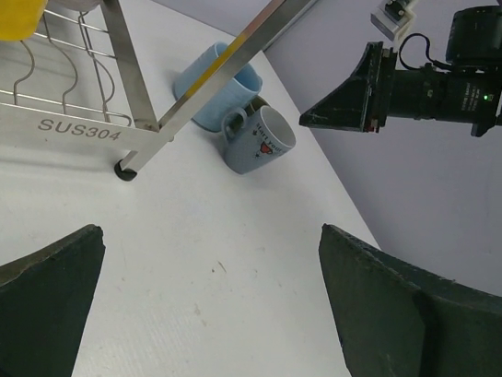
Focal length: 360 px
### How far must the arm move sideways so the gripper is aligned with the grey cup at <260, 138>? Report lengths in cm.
5.8 to the right

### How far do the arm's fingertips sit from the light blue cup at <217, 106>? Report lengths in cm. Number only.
36.9

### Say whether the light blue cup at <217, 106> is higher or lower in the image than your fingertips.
higher

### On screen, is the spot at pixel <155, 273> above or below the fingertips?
below

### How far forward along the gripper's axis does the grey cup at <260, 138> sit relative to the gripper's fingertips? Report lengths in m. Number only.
0.264

